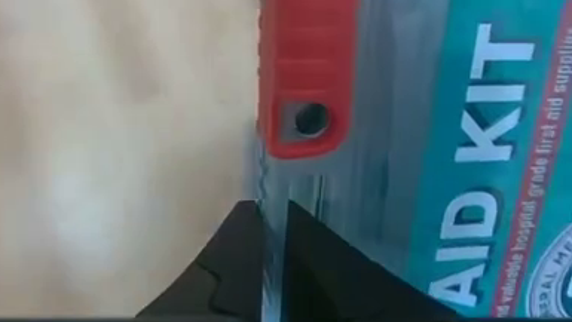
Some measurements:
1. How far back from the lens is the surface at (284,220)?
9.5 centimeters
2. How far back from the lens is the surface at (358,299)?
6.6 centimeters
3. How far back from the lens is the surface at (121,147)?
42.3 centimeters
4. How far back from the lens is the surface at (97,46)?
43.2 centimeters
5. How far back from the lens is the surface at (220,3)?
53.5 centimeters
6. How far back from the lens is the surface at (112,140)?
41.9 centimeters
